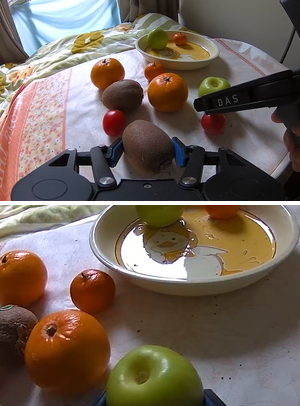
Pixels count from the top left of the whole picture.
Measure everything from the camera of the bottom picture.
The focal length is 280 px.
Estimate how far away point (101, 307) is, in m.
0.223
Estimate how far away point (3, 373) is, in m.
0.206
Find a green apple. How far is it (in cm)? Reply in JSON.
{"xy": [154, 392], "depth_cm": 11.5}
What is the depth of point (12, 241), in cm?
36.0
